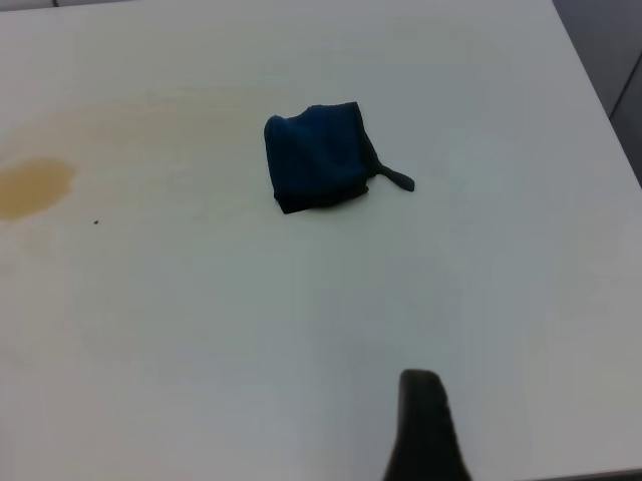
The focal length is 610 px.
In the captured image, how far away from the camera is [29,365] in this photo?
0.507 metres

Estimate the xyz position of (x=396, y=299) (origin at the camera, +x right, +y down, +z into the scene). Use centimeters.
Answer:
(7.1, 4.7, 53.2)

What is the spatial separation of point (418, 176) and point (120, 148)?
0.307 meters

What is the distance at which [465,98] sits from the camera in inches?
26.16

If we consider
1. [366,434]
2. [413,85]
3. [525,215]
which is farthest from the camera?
[413,85]

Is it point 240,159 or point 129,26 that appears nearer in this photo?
point 240,159

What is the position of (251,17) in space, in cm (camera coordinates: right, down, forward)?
(-7.8, -27.9, 74.9)

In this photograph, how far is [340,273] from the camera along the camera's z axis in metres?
0.548

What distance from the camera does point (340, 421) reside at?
1.554 ft

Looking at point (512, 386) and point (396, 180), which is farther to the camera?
point (396, 180)

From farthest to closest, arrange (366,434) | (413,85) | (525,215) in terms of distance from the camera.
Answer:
(413,85) → (525,215) → (366,434)

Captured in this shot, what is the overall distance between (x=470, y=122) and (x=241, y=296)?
307mm

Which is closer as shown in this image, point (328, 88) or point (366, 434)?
point (366, 434)

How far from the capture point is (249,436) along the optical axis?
469 millimetres

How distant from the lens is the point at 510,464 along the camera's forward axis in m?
0.454

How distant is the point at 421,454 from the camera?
3.68 inches

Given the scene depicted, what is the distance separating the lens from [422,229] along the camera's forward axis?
57.1cm

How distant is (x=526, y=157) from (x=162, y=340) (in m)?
0.393

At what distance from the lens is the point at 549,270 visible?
0.544 meters

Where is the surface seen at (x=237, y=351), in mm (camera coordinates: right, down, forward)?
(-65, 88, 509)

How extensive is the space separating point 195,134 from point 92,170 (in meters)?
0.109

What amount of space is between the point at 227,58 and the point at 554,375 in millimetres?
486

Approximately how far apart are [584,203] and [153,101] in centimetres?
45.7
